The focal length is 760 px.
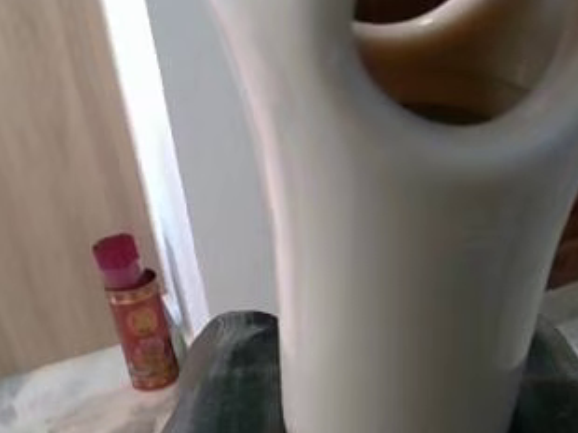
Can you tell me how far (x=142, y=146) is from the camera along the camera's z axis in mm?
1370

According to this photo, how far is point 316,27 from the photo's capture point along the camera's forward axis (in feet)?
0.231

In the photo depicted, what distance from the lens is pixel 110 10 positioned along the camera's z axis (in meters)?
1.301

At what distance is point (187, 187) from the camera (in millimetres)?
1097

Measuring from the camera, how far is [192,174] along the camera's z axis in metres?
1.092

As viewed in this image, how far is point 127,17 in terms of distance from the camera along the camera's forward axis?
1.144 meters

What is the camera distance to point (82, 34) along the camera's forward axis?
138.3cm

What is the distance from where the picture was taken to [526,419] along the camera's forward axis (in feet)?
0.234

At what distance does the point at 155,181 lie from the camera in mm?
1326
